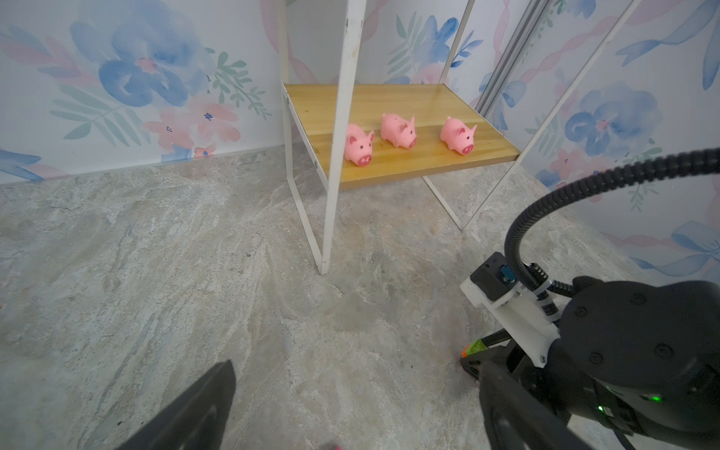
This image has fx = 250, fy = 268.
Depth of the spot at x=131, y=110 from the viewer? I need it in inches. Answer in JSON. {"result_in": 15.6}
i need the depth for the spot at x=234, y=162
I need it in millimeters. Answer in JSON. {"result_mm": 478}
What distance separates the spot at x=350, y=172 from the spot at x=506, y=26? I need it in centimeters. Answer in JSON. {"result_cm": 66.7}
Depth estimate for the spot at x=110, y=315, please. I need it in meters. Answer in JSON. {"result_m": 0.294}
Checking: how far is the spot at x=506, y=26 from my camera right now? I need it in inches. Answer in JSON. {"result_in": 24.5}
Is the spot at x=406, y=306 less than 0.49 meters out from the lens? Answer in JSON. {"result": true}
